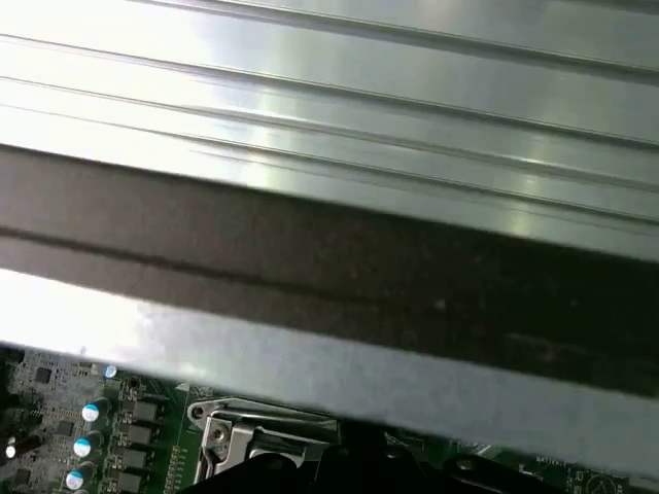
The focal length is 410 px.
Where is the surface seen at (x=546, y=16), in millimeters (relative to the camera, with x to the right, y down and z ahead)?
(98, -106, 181)

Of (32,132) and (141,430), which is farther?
(32,132)

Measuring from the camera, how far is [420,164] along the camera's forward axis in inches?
7.39

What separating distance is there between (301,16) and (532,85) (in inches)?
4.34

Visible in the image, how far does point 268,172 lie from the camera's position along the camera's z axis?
0.192 metres

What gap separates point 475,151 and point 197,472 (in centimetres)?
18.9

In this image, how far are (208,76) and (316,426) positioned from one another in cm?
16.8

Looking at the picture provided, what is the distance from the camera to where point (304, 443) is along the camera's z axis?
0.176 metres

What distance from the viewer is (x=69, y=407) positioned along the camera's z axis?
0.185 metres

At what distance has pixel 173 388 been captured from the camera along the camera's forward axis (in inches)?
7.25

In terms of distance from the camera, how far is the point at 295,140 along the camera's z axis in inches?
7.53

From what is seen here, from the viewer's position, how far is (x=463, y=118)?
0.186 metres

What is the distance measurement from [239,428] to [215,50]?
172mm

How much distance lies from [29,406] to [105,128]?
135mm

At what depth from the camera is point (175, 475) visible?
0.180 metres

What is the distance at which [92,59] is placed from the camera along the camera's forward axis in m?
0.195

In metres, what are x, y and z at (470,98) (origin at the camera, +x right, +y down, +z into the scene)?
(0.065, -0.071, 0.185)

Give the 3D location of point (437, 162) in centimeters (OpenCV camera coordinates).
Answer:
(5.0, -4.2, 18.7)

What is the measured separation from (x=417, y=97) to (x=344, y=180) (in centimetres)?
5.1
